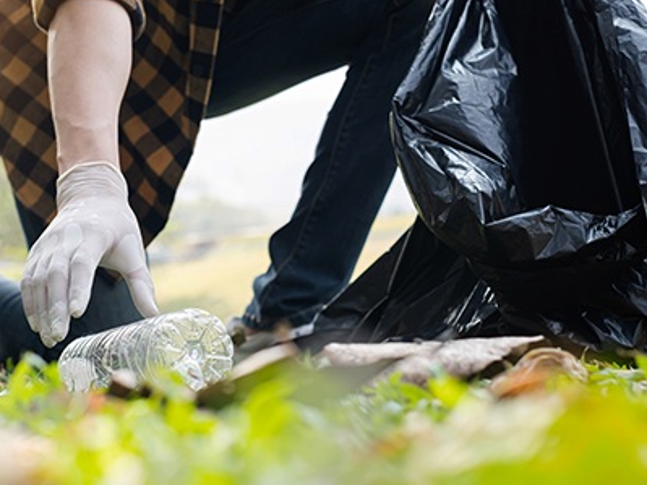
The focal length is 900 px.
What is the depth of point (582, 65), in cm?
83.1
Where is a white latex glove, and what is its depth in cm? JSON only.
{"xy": [85, 250], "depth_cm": 84.1}
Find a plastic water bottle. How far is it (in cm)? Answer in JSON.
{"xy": [151, 351], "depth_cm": 76.7}
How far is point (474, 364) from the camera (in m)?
0.589
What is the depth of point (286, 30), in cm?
118.2
